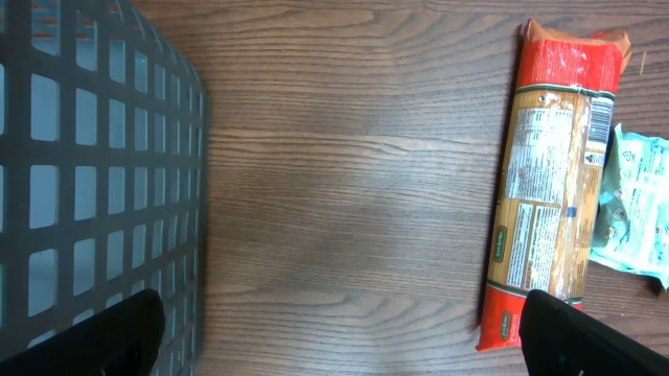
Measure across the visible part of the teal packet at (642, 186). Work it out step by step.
Physical size ≈ 12.1 cm
Opposite edges: (629, 272), (650, 137)
Size in pixels = √((650 − 629)² + (272 − 137)²) = 137 px
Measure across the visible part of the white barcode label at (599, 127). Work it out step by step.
Physical size ≈ 4.4 cm
Opposite edges: (597, 149), (603, 97)
Size in pixels = √((603 − 597)² + (149 − 97)²) = 52 px
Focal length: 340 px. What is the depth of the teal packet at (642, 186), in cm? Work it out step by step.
Distance from the camera = focal length × physical size ÷ size in pixels = 340 × 12.1 ÷ 137 = 30.0 cm
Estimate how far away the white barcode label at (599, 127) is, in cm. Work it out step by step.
Distance from the camera = focal length × physical size ÷ size in pixels = 340 × 4.4 ÷ 52 = 28.8 cm
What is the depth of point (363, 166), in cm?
34.0
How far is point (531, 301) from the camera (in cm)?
8.5
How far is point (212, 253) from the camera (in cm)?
35.7
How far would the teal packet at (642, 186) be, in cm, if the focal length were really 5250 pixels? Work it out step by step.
Distance from the camera = focal length × physical size ÷ size in pixels = 5250 × 12.1 ÷ 137 = 463.7 cm
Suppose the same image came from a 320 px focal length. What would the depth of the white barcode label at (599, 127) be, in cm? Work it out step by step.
Distance from the camera = focal length × physical size ÷ size in pixels = 320 × 4.4 ÷ 52 = 27.1 cm
